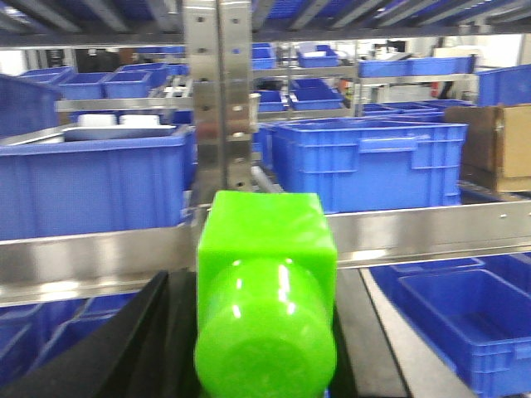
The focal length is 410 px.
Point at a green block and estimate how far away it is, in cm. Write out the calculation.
Location: (266, 236)
Edge pixels: (196, 294), (334, 295)
Span in the image = sqrt((334 - 196)^2 + (295 - 294)^2) = 138 px
Actual span: about 3.1 cm
Depth = focal length * actual span / span in the image = 410 * 3.1 / 138 = 9.2 cm
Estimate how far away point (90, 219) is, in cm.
67.6
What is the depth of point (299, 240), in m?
0.091
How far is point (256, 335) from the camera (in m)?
0.079
